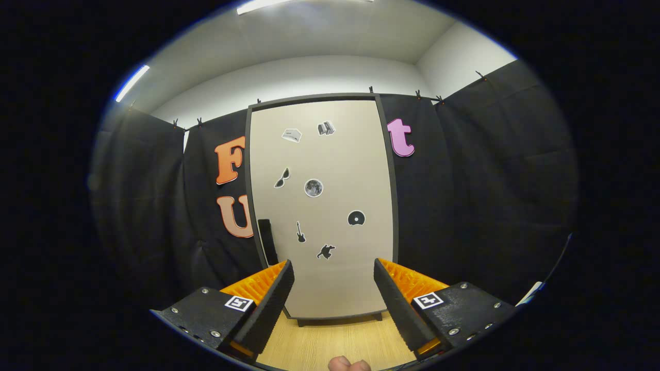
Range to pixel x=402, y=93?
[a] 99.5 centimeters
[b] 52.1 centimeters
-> a
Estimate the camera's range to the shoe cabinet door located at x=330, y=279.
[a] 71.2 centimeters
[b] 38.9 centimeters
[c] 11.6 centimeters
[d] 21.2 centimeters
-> b
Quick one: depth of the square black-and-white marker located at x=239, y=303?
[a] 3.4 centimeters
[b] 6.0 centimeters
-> b
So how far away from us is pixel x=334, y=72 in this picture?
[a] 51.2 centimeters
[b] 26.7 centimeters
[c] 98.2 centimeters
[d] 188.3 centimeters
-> c
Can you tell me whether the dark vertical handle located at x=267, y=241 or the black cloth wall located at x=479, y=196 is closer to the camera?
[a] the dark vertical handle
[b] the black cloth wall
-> a
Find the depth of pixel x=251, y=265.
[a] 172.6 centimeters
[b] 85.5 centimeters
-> b
